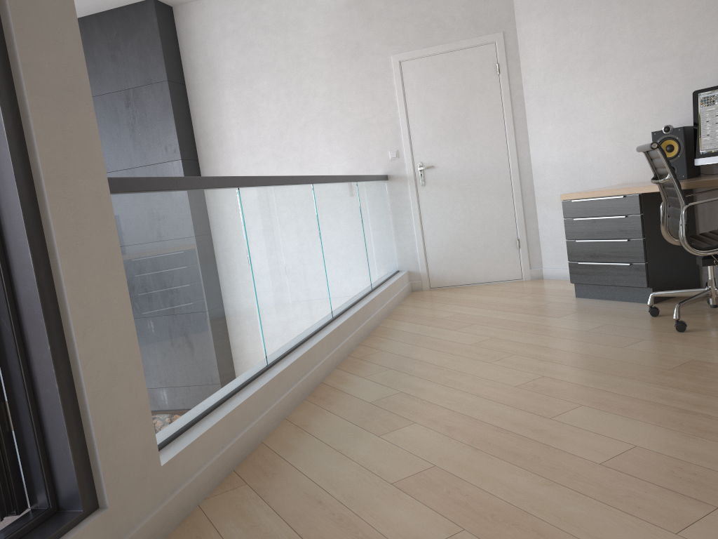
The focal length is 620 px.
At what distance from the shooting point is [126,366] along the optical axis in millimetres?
1809

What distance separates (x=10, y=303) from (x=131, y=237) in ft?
1.71

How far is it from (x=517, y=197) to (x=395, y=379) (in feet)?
9.28

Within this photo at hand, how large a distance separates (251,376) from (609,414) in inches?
58.1

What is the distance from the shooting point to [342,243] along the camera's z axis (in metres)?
4.24

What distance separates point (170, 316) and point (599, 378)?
182 cm

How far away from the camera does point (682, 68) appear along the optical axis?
4064mm

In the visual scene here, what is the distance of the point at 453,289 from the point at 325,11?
109 inches

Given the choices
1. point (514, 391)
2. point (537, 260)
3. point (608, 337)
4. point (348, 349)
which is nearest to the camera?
point (514, 391)

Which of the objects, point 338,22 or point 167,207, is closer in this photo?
point 167,207

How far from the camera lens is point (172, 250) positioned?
226 cm

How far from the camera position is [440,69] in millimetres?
5435

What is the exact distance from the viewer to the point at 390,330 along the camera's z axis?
4.29 m

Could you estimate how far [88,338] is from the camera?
5.49 ft

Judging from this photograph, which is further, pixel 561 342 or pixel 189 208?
pixel 561 342

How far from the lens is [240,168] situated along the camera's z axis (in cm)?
607

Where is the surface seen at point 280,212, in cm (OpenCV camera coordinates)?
(-41, -30, 327)

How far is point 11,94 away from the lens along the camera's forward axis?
155cm

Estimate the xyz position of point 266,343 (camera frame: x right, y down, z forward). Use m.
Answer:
(-0.44, 0.35, 2.94)

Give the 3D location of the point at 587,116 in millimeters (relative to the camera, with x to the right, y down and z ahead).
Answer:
(1751, -1170, 4771)

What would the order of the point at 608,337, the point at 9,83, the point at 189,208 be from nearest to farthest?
the point at 9,83
the point at 189,208
the point at 608,337

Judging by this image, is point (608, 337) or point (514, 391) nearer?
point (514, 391)

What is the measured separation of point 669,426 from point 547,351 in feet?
3.65
